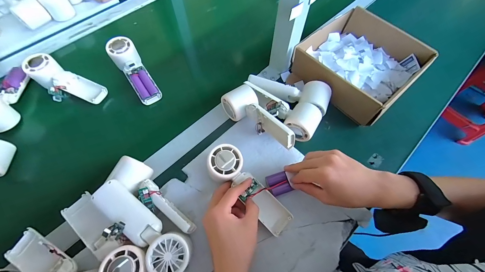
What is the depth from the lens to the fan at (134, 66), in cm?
47.9
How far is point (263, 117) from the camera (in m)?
0.367
